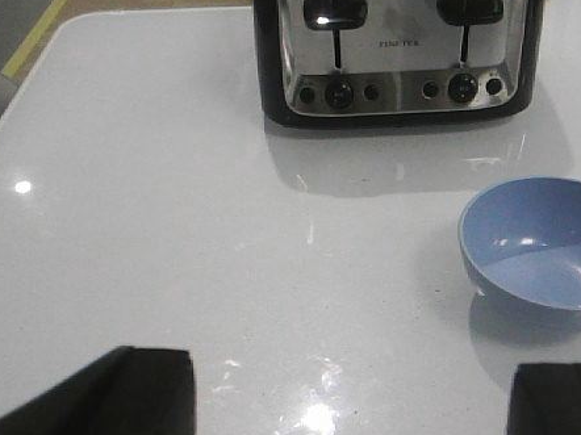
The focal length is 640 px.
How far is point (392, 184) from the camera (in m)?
0.59
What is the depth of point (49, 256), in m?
0.53
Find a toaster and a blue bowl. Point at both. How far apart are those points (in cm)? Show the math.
Toaster: at (366, 44), depth ≈ 58.0 cm
Blue bowl: at (559, 252), depth ≈ 50.1 cm
Gap in the image plane ≈ 24.0 cm
Depth gap = 58.0 - 50.1 = 7.9 cm
Straight-line distance = √(gap in the image plane² + depth gap²) = √(24.0² + 7.9²) = 25.3 cm
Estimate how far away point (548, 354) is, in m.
0.45
